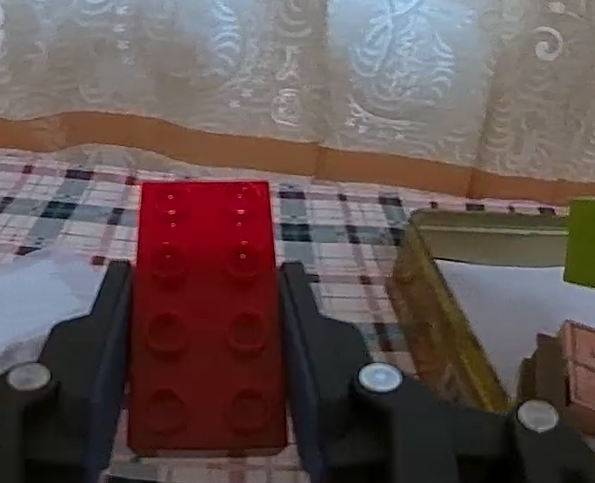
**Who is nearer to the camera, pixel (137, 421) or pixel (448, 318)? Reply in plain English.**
That would be pixel (137, 421).

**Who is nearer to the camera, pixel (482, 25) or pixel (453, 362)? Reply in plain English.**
That would be pixel (453, 362).

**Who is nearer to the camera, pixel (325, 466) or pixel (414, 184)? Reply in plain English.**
That would be pixel (325, 466).

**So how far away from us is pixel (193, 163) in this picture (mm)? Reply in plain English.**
That's 437 millimeters.

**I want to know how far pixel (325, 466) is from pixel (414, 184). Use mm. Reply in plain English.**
They're about 416 millimeters apart.

